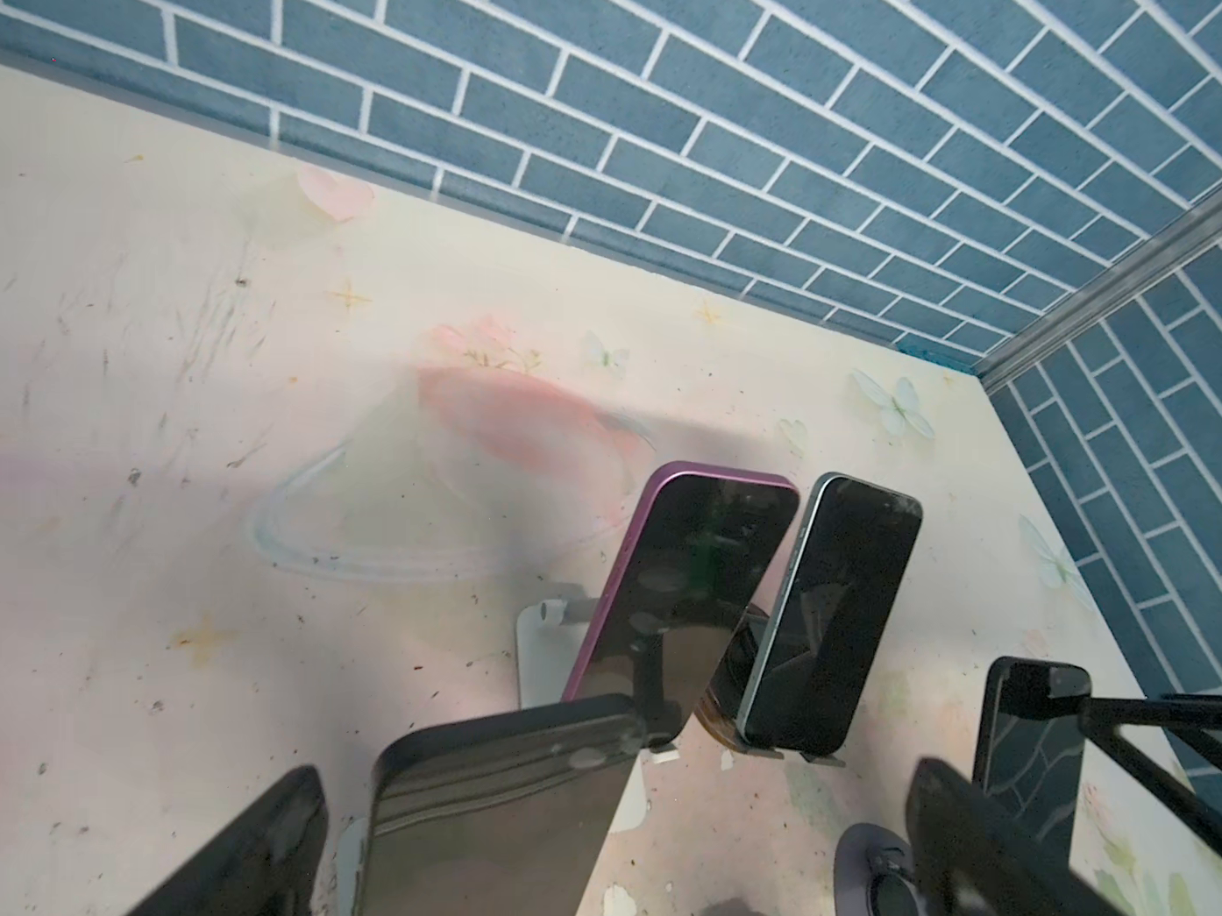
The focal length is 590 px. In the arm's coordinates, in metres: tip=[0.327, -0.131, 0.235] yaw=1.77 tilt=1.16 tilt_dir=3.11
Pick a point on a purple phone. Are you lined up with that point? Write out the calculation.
Purple phone: at (714, 516)
Going straight down, the gripper lands at: (484, 815)
Gap right in the image: about 0.075 m
Gap up in the image: about 0.094 m
Image right, in the arm's axes = (cos(yaw), sin(yaw)) = (cos(1.77), sin(1.77)) = (-0.198, 0.980)
Image up, in the arm's axes = (-sin(yaw), cos(yaw)) = (-0.980, -0.198)
Move = gap right * image right + gap up * image up = 0.075 * (-0.198, 0.980) + 0.094 * (-0.980, -0.198) = (-0.107, 0.055) m
New position = tip + move = (0.327, -0.131) + (-0.107, 0.055) = (0.220, -0.076) m
Length of the move = sqrt((-0.107)^2 + 0.055^2) = 0.120 m
Lined up (within 0.02 m)? 0.120 >= 0.02, so no
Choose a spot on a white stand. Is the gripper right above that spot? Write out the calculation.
White stand: at (556, 622)
Going straight down, the gripper lands at: (484, 815)
Gap right in the image: about 0.069 m
Gap up in the image: about 0.099 m
Image right, in the arm's axes = (cos(yaw), sin(yaw)) = (cos(1.77), sin(1.77)) = (-0.198, 0.980)
Image up, in the arm's axes = (-sin(yaw), cos(yaw)) = (-0.980, -0.198)
Move = gap right * image right + gap up * image up = 0.069 * (-0.198, 0.980) + 0.099 * (-0.980, -0.198) = (-0.111, 0.048) m
New position = tip + move = (0.327, -0.131) + (-0.111, 0.048) = (0.216, -0.083) m
Length of the move = sqrt((-0.111)^2 + 0.048^2) = 0.121 m
Lined up (within 0.02 m)? 0.121 >= 0.02, so no
